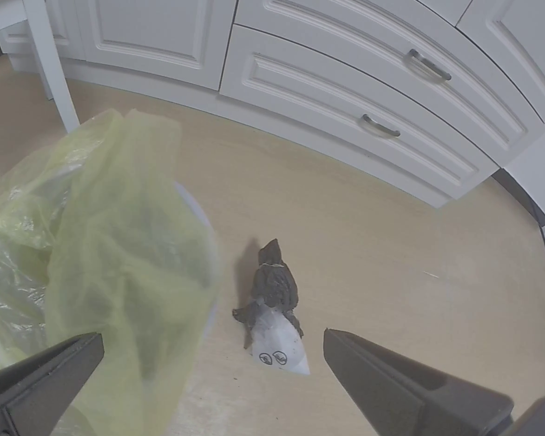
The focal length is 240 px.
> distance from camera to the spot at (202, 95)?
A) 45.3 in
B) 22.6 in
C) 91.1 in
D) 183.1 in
B
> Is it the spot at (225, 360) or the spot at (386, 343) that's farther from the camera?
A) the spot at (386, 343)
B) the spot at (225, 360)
A
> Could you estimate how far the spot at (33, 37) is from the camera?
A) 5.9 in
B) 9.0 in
A
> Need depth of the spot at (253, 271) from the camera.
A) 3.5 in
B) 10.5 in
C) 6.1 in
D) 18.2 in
D
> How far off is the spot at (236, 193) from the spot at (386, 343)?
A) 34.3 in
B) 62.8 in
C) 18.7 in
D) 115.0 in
C
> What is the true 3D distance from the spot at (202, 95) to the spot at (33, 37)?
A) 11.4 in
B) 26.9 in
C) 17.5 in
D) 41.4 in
C
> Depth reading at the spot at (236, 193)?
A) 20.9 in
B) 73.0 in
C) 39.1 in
A
